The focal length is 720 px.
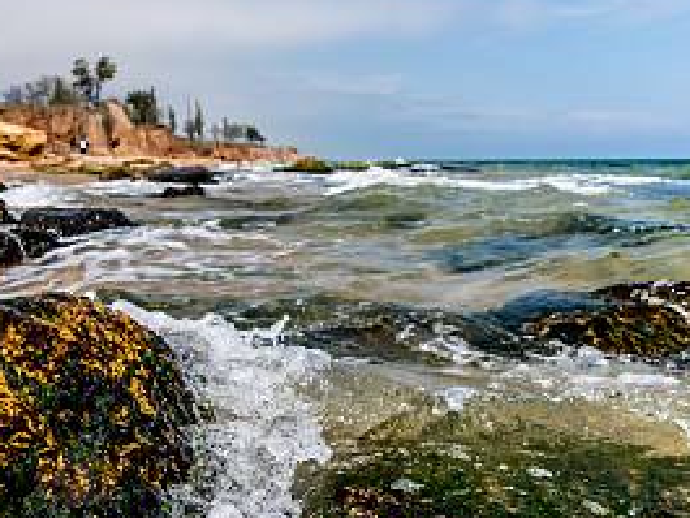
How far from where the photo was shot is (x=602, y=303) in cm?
675

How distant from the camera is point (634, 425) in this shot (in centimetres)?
441

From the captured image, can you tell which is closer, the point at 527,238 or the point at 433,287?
the point at 433,287

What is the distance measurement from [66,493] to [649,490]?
2.70 m

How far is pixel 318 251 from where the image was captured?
1217 cm

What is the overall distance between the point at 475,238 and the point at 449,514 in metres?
10.4

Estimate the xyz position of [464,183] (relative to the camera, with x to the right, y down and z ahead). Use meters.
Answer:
(5.15, -3.18, 31.22)

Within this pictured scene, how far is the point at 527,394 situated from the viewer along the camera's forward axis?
16.1 ft

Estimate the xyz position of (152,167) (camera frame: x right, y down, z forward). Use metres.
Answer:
(-11.80, -5.50, 44.60)

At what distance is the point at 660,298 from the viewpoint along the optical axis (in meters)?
6.68

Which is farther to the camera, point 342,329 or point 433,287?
point 433,287

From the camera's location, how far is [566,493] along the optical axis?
3.40 meters

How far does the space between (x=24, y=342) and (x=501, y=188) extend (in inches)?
1010

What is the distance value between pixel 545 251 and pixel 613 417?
7.08 m

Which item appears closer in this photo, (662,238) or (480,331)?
(480,331)

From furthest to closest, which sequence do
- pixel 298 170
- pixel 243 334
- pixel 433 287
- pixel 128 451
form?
pixel 298 170, pixel 433 287, pixel 243 334, pixel 128 451

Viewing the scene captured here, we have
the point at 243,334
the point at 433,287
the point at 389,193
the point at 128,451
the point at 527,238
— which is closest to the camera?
the point at 128,451

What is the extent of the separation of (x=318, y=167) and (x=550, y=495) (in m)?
45.6

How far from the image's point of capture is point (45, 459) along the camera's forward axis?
275 cm

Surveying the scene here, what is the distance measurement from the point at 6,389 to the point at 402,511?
169 cm

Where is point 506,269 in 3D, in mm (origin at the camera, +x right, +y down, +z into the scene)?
(2220, 160, 9944)

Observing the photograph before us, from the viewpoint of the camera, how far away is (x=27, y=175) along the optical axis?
31.3 m

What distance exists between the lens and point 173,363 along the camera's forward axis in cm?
405
